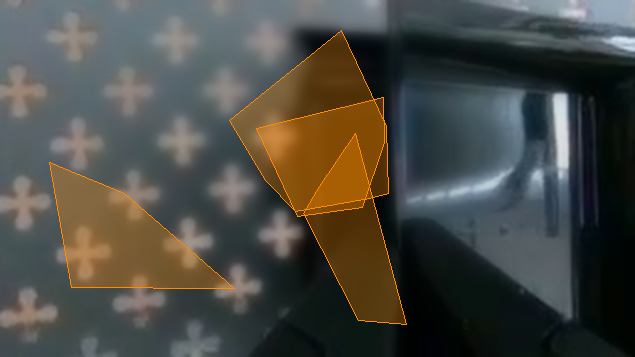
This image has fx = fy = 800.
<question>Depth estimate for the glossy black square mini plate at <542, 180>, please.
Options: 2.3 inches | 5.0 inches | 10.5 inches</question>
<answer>5.0 inches</answer>
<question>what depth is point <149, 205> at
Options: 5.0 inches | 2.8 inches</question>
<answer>5.0 inches</answer>
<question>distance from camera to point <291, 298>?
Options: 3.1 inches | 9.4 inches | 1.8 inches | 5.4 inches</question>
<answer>5.4 inches</answer>
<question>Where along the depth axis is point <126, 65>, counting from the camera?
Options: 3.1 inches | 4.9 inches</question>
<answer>4.9 inches</answer>
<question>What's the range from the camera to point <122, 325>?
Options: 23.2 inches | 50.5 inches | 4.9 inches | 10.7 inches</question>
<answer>4.9 inches</answer>
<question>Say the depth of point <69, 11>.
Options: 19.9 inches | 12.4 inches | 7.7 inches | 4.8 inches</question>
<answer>4.8 inches</answer>
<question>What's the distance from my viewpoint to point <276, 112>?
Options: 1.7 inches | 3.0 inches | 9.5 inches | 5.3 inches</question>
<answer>5.3 inches</answer>
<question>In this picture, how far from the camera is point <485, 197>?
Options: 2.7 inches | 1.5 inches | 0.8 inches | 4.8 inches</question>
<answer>4.8 inches</answer>
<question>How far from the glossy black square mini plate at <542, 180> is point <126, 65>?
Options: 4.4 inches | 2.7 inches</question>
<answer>2.7 inches</answer>
